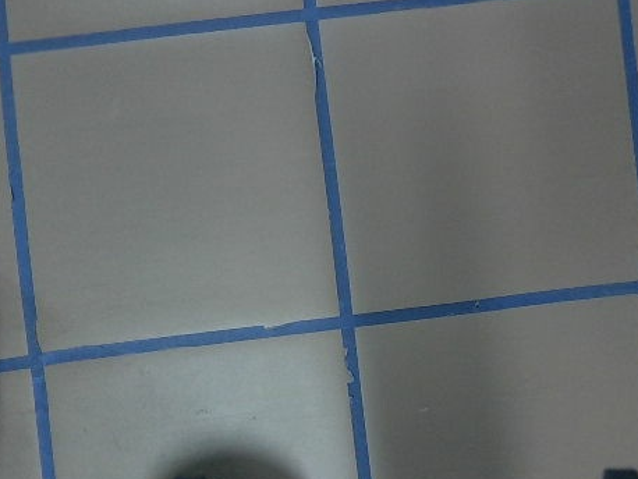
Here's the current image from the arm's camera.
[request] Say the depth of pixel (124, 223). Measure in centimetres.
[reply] 49.5 centimeters or so.
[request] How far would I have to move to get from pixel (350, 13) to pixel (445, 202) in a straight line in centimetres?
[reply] Roughly 15.6 centimeters.
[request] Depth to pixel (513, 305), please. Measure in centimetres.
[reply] Estimated at 48.1 centimeters.
